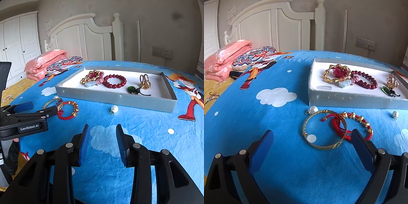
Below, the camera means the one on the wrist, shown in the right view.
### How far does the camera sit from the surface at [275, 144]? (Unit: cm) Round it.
12

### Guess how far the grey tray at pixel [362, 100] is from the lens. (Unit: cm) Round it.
15

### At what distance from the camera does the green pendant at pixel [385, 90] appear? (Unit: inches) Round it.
8

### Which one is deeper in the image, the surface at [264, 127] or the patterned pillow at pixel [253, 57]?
patterned pillow at pixel [253, 57]

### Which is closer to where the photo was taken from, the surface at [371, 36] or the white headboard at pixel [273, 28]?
surface at [371, 36]

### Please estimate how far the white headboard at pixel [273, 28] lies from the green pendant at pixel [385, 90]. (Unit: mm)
1034

